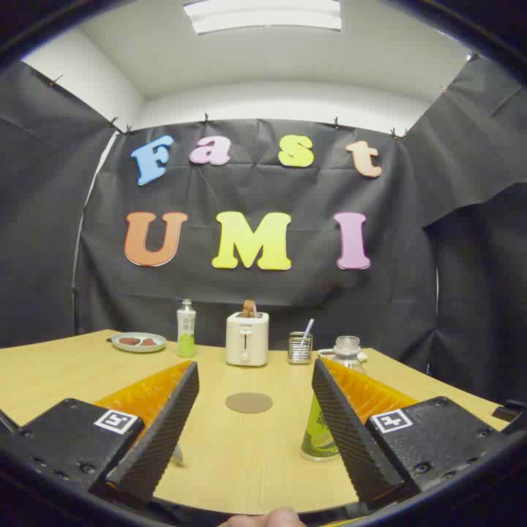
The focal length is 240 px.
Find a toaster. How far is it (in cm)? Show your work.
Location: (247, 338)
Edge pixels: (226, 338), (268, 339)
Size in the image = √((268 − 226)² + (339 − 338)²) = 42 px
True size ≈ 12.1 cm
Distance = focal length × true size / size in the image = 240 × 12.1 / 42 = 69.1 cm
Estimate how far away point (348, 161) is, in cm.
106.2
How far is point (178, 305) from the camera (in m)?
0.970
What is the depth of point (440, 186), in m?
0.744
